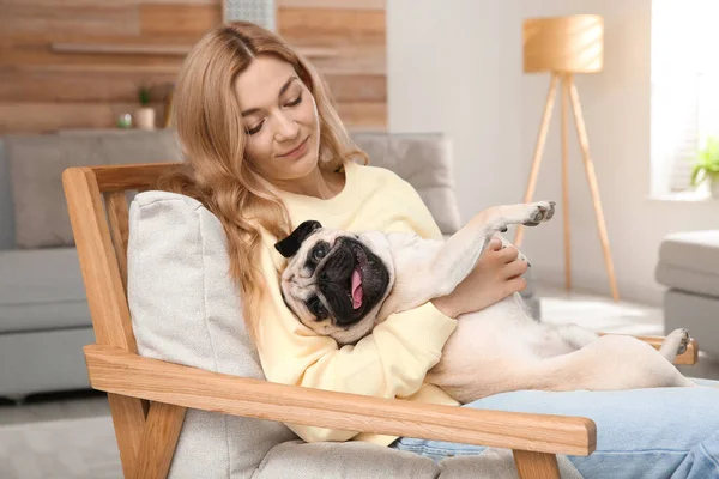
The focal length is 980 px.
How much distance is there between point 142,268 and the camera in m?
1.66

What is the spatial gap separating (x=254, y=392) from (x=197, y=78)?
2.11 feet

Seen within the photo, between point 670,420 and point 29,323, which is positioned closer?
point 670,420

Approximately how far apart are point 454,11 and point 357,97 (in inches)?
36.4

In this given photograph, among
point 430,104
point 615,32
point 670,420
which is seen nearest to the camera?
point 670,420

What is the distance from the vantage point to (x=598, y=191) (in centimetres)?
620

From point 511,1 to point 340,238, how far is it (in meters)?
5.53

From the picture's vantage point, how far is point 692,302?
4.10 meters

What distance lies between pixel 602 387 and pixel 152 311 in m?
0.78

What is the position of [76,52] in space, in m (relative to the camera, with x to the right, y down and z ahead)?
(-1.86, -1.23, 6.46)

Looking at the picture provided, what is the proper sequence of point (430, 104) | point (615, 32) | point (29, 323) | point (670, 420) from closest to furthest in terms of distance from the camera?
point (670, 420) < point (29, 323) < point (615, 32) < point (430, 104)

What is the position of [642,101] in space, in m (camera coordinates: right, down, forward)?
(1.66, -0.81, 5.76)

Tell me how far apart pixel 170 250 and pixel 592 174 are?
14.8 feet

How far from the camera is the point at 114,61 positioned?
657cm

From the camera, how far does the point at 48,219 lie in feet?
13.7

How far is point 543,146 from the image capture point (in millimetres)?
6395

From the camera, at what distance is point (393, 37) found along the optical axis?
7.15 meters

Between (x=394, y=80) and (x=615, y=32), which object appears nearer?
(x=615, y=32)

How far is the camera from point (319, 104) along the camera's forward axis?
207 cm

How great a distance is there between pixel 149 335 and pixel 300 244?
0.30 m

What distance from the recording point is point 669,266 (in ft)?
14.2

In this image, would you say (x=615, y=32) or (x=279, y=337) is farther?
(x=615, y=32)

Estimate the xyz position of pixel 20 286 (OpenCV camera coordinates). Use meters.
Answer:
(-1.27, 0.18, 3.68)
